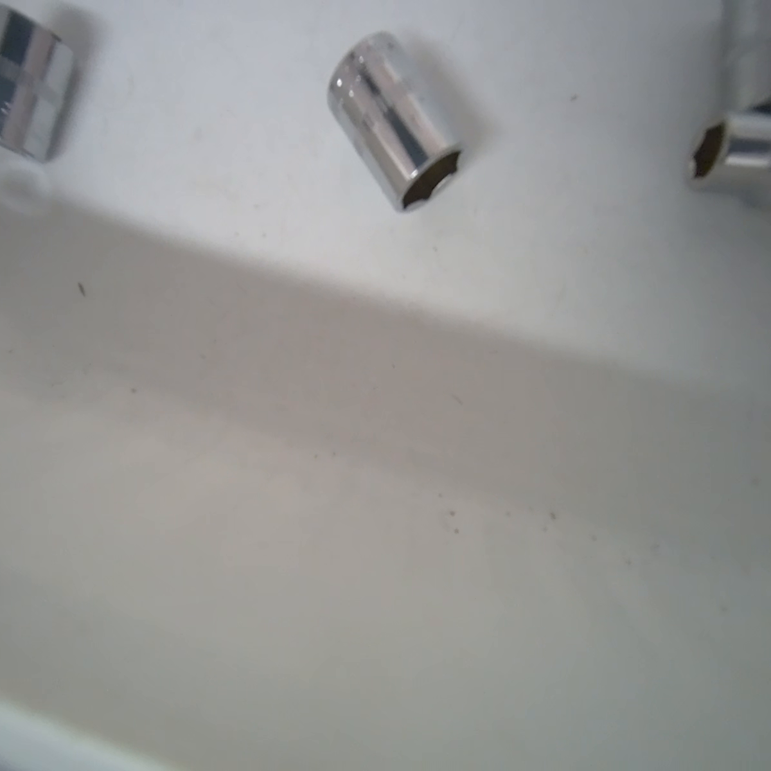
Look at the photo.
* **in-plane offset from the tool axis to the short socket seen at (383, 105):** right 0.1 cm, up 9.5 cm
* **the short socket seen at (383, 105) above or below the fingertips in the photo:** above
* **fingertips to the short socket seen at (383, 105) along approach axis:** 3.6 cm
